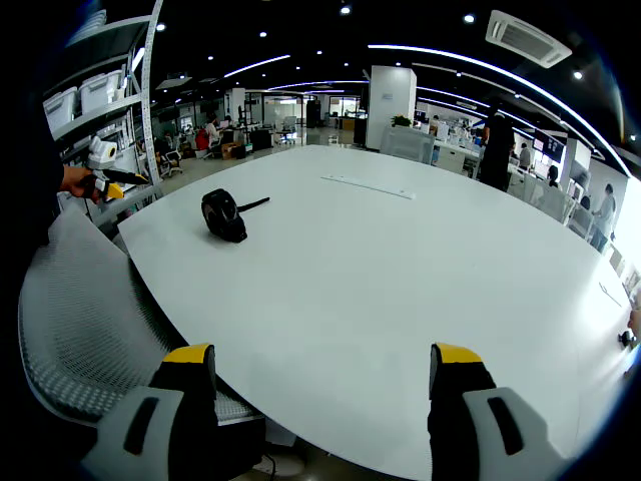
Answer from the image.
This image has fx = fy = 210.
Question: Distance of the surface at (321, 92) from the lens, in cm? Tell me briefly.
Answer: Seen from the camera, the surface at (321, 92) lies at a depth of 515 cm.

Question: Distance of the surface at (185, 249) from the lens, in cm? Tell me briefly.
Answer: Seen from the camera, the surface at (185, 249) lies at a depth of 35 cm.

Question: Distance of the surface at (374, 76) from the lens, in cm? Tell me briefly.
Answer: Seen from the camera, the surface at (374, 76) lies at a depth of 406 cm.

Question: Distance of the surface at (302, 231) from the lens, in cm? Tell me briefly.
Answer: Seen from the camera, the surface at (302, 231) lies at a depth of 40 cm.

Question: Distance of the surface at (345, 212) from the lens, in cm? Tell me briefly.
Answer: Seen from the camera, the surface at (345, 212) lies at a depth of 46 cm.

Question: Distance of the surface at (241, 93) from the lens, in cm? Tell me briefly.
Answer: Seen from the camera, the surface at (241, 93) lies at a depth of 468 cm.

